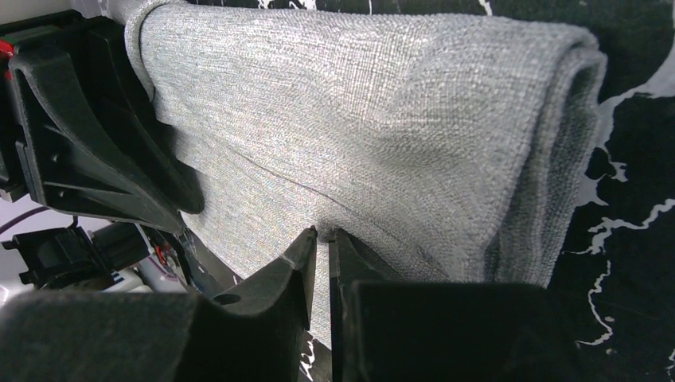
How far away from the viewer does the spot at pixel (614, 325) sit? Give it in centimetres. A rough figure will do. 9
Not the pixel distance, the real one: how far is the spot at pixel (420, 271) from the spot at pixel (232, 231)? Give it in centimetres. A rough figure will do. 14
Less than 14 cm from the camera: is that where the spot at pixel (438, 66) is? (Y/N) Y
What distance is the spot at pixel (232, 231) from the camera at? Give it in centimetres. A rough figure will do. 22
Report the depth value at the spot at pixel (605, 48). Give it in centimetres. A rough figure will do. 7
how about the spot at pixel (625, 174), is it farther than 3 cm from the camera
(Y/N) Y
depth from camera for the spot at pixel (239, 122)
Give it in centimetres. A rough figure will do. 15
